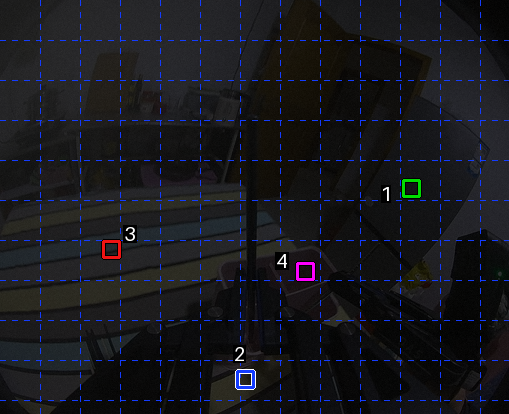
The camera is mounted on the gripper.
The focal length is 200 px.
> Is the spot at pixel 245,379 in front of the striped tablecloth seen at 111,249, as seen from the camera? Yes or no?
yes
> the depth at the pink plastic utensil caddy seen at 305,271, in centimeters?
27cm
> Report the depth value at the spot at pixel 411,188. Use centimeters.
72cm
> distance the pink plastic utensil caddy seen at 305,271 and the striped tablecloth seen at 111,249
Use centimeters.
35cm
